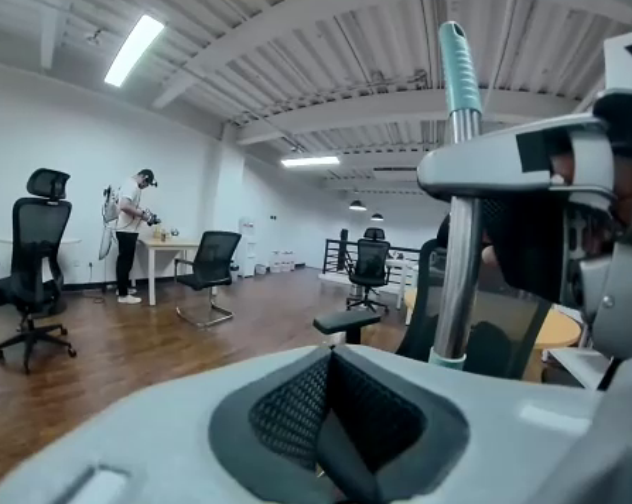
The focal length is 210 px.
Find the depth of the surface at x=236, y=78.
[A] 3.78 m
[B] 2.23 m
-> B
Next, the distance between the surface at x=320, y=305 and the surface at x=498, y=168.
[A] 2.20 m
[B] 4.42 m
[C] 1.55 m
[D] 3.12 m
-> D
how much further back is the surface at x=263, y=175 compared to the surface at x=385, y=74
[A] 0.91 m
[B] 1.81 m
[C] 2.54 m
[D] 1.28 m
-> C
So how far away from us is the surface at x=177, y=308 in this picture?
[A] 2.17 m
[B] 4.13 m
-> A
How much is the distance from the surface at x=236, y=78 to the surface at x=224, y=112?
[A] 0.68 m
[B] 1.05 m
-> B
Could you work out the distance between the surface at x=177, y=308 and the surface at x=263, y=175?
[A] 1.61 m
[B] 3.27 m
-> B
